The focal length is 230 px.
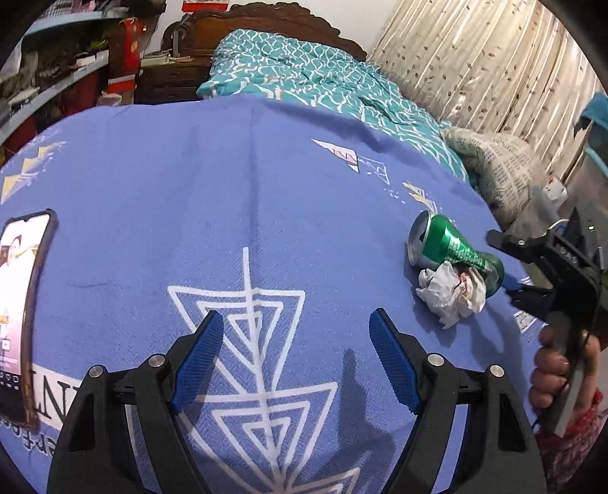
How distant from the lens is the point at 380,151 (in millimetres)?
437

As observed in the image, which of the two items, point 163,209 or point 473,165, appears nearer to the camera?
point 163,209

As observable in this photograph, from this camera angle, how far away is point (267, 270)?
0.16 metres

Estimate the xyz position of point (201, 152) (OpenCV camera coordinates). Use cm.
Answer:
(-10.8, -11.4, 22.6)

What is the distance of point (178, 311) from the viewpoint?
0.388ft

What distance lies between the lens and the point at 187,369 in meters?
0.07

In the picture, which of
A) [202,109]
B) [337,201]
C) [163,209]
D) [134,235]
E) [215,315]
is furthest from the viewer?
[202,109]

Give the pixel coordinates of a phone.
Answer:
[23,312]

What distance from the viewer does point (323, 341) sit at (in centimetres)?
13.8

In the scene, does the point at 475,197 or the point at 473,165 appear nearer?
the point at 475,197

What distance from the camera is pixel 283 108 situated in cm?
37.7

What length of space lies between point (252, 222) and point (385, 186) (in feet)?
0.76

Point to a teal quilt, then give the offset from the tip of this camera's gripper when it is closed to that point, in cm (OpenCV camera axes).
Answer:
(304,80), offset (3.2, -82.0, 70.3)

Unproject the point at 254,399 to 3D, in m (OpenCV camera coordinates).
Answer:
(-0.022, 0.076, 0.103)

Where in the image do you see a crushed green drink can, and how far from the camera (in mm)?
(452, 247), 171 mm

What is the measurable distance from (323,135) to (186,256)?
354 mm

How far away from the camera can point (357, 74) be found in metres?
1.38

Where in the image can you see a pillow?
(498,171)

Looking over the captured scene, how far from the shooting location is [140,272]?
0.12m

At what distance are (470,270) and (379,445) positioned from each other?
161mm

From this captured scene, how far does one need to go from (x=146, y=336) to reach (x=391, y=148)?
0.53 m

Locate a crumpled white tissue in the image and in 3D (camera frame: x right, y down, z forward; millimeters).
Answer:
[452, 295], at (127, 33, 157)

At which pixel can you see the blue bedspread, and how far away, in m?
[228, 190], 0.195 m
